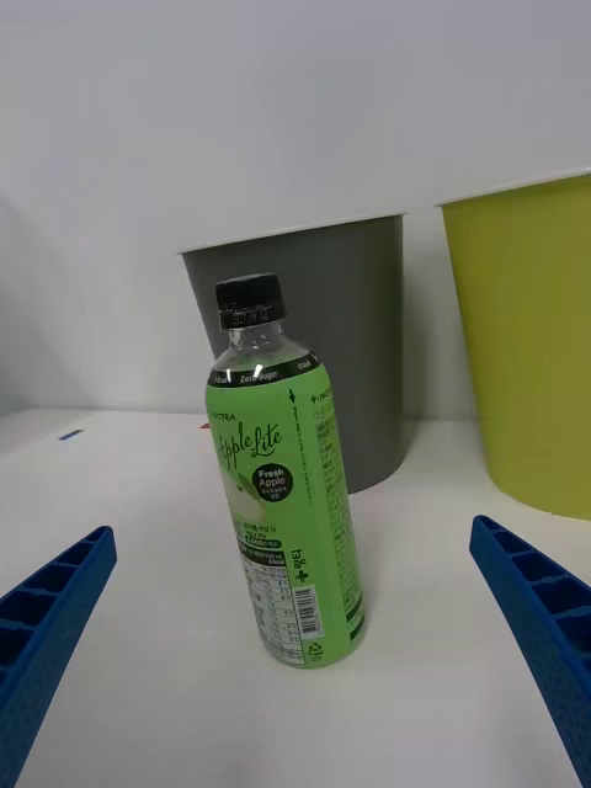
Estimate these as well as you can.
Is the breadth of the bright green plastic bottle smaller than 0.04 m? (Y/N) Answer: N.
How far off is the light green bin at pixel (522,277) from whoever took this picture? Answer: Estimated at 0.31 m.
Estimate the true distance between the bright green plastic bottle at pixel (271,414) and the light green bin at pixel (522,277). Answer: Around 0.20 m.
